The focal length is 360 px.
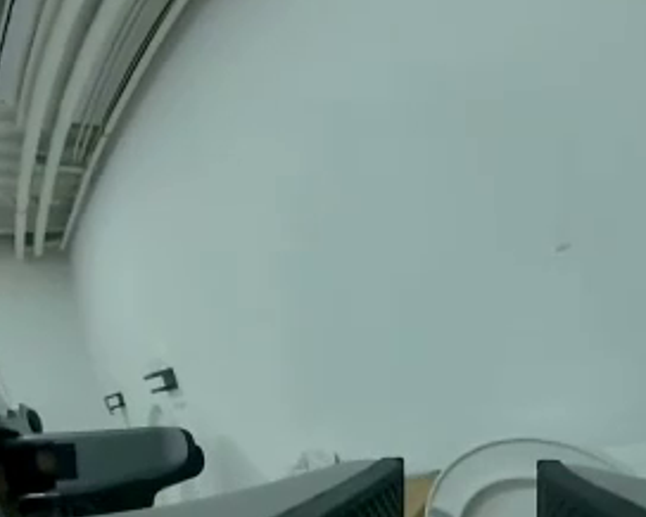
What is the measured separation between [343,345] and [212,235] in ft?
2.19

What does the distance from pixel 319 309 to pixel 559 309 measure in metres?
0.58

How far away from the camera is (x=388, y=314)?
0.77 metres

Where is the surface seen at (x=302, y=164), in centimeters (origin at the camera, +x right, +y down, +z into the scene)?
(-5.8, -24.1, 96.0)

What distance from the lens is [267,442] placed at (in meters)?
1.14

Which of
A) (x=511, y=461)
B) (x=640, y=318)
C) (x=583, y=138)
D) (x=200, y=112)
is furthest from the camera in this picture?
(x=200, y=112)

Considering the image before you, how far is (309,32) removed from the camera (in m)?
0.96

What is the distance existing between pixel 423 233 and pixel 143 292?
1.60m

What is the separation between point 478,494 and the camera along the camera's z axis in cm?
39.5

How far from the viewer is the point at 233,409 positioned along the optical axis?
1.27 m

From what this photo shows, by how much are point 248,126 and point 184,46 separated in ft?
2.56

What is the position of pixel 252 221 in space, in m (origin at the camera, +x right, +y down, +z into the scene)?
(-0.208, -0.108, 1.123)

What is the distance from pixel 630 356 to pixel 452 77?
0.63 metres

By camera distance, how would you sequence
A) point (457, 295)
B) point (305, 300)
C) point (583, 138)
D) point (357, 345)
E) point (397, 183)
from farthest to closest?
point (305, 300) > point (357, 345) > point (397, 183) > point (457, 295) > point (583, 138)

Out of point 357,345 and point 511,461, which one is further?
point 357,345

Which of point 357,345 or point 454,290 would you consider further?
point 357,345

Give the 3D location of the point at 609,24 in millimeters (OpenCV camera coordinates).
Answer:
(440, -427, 425)

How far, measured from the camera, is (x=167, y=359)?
1.68m

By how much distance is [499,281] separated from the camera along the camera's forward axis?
584 millimetres

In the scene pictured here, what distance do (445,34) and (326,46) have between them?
0.35 m

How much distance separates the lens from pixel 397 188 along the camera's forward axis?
29.37 inches

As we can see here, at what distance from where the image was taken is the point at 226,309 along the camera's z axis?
1.25 metres

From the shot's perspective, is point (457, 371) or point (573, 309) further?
point (457, 371)
